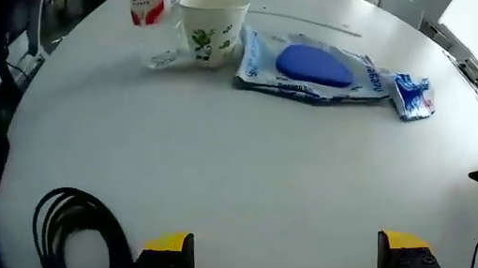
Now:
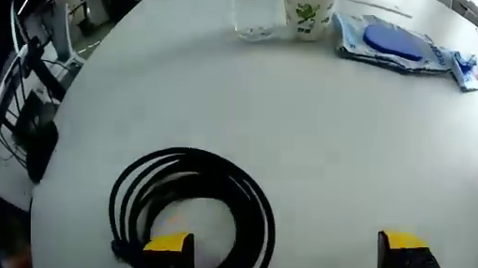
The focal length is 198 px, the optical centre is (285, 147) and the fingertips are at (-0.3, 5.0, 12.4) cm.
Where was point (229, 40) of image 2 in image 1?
[137, 67]
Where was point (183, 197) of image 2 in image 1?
[77, 228]
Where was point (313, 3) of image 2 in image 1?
[207, 28]
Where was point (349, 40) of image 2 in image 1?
[249, 67]
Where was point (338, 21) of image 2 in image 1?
[247, 44]
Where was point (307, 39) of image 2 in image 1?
[208, 67]
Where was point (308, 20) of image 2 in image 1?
[204, 46]
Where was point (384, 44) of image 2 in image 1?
[299, 69]
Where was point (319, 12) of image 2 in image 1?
[214, 37]
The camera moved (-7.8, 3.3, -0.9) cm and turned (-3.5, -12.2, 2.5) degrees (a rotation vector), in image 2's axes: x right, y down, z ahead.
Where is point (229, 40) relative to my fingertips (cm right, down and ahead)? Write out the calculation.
Match in image 1: (137, 67)
Lens distortion: too large to triangulate
Estimated depth ≈ 22.0 cm
Right of the camera ≈ -7.3 cm
Down from the camera ≈ -13.7 cm
Offset = (right, down, depth) − fingertips = (-7.3, -13.7, 22.0) − (-0.3, 5.0, 12.4) = (-7.0, -18.7, 9.6) cm
Between the fingers? no
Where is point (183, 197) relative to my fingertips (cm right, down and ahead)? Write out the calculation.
Match in image 1: (77, 228)
Lens distortion: too large to triangulate
Estimated depth ≈ 13.1 cm
Right of the camera ≈ -7.7 cm
Down from the camera ≈ 3.7 cm
Offset = (right, down, depth) − fingertips = (-7.7, 3.7, 13.1) − (-0.3, 5.0, 12.4) = (-7.4, -1.3, 0.7) cm
Between the fingers? no
